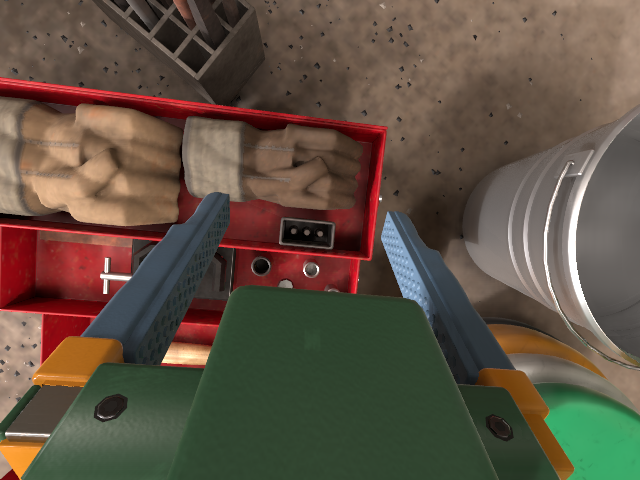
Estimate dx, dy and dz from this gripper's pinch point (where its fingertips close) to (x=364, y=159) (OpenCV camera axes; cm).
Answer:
(5.6, -7.8, 19.0)

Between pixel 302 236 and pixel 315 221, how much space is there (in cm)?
4.5

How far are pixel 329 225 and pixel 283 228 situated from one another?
5.5cm

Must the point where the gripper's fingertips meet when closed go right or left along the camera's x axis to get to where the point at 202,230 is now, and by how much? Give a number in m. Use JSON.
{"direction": "left", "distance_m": 0.040}

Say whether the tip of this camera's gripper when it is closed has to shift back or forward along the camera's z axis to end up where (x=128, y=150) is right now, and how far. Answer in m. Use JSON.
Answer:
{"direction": "forward", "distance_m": 0.116}

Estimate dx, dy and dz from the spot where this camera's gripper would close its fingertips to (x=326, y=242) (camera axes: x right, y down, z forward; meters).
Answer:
(0.013, 0.015, 0.191)

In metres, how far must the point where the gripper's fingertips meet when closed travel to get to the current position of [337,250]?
0.192

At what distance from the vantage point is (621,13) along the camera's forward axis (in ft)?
1.746

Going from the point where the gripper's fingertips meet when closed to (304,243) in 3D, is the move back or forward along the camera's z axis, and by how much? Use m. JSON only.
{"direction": "forward", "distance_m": 0.158}

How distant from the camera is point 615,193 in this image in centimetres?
48.5

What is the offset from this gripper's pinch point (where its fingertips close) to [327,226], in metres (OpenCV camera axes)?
(0.014, -0.003, 0.190)

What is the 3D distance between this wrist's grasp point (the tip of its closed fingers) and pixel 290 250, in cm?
15.0

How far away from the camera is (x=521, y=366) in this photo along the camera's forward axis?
0.409 m

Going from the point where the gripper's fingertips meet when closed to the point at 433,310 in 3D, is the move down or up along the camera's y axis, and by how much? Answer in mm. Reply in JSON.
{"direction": "down", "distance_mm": 35}

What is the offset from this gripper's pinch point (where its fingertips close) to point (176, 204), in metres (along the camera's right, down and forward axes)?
(-0.136, -0.023, 0.147)

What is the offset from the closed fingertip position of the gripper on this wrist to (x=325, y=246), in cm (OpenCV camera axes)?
(1.2, 1.9, 15.3)

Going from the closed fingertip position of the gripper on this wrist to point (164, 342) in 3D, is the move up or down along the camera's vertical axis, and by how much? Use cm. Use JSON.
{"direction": "down", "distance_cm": 4.2}

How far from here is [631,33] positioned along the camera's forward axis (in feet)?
1.760

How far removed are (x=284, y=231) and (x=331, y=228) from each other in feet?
0.188

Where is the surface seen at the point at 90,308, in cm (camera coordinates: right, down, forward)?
(-27.1, 8.1, 37.7)
